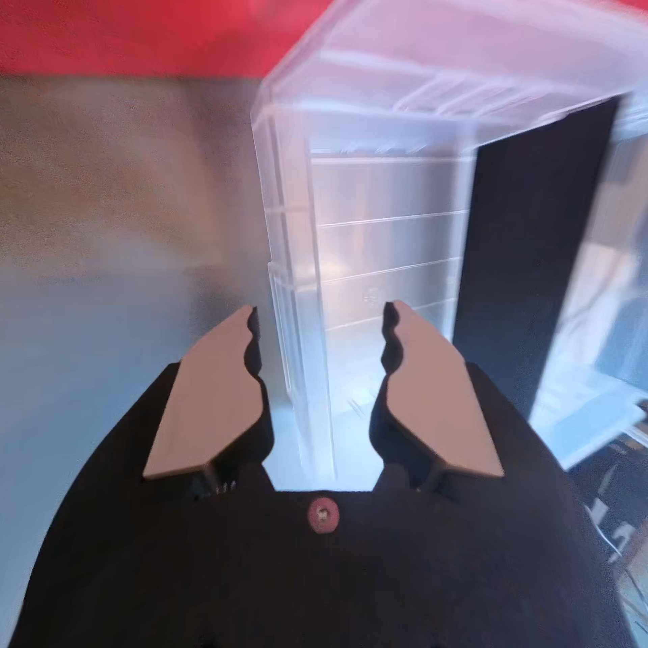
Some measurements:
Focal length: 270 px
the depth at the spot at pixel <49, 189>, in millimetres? About 114 mm from the camera.
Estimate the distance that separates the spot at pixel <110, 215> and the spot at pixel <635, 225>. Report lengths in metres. It's about 0.503 m.
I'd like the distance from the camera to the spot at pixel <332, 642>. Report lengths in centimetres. Depth: 3.7 cm.
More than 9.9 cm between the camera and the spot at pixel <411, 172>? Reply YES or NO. YES
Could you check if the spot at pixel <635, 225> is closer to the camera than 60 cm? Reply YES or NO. YES
